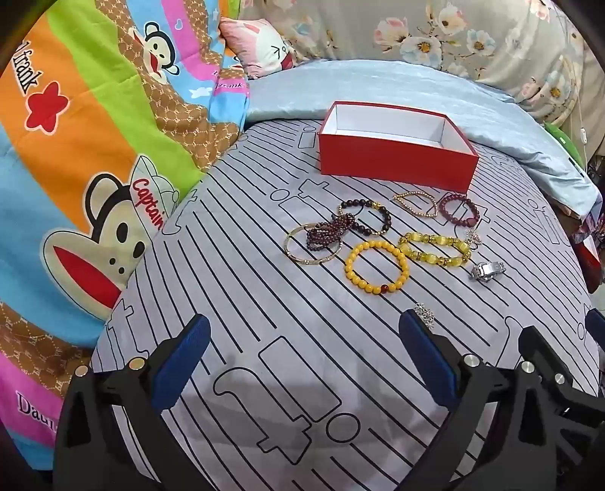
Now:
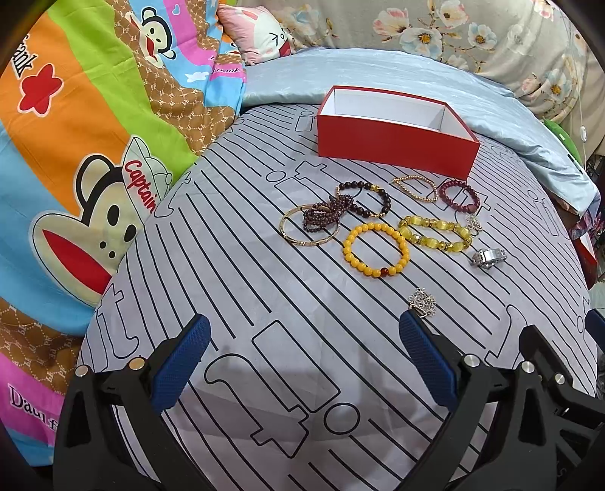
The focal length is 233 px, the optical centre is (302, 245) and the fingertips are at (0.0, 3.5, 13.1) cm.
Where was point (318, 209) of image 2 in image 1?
[321, 229]
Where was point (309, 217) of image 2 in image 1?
[312, 236]
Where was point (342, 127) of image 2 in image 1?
[343, 145]
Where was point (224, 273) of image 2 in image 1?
[231, 291]
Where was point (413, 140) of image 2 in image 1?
[413, 156]
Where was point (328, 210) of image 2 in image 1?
[330, 229]
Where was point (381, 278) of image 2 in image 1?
[382, 294]
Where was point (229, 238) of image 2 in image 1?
[236, 257]
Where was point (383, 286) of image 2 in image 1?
[384, 303]
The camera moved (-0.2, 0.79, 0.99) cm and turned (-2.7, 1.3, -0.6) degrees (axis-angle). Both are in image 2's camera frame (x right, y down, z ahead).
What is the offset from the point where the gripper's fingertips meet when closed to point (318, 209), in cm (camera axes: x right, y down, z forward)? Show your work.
Same point in image 1: (321, 229)
Lens distortion: small
Corrected for the turn = (321, 229) rotated by (2.7, -1.3, 0.6) degrees = (316, 218)
Disparity in y = 218 - 209 = 9 px, too small to triangulate
Depth by eye ~ 23.9 cm
Right of the camera = (x - centre x) * depth / focal length = (318 - 302) * 23.9 / 233 = 1.6 cm
Down from the camera = (y - centre y) * depth / focal length = (209 - 245) * 23.9 / 233 = -3.7 cm
From the fingertips = (right, down, depth) - fingertips = (1.6, -3.7, 23.9) - (0.0, 3.5, 13.1) = (1.6, -7.2, 10.8) cm
If I closed now, would that point be between the fingertips? no
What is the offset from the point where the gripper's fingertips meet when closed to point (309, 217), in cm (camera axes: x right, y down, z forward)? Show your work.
Same point in image 1: (312, 236)
Lens distortion: small
Corrected for the turn = (312, 236) rotated by (2.7, -1.3, 0.6) degrees = (307, 225)
Disparity in y = 225 - 217 = 8 px, too small to triangulate
Depth by eye ~ 23.5 cm
Right of the camera = (x - centre x) * depth / focal length = (309 - 302) * 23.5 / 233 = 0.7 cm
Down from the camera = (y - centre y) * depth / focal length = (217 - 245) * 23.5 / 233 = -2.8 cm
From the fingertips = (right, down, depth) - fingertips = (0.7, -2.8, 23.5) - (0.0, 3.5, 13.1) = (0.7, -6.3, 10.4) cm
If I closed now, would that point be between the fingertips? no
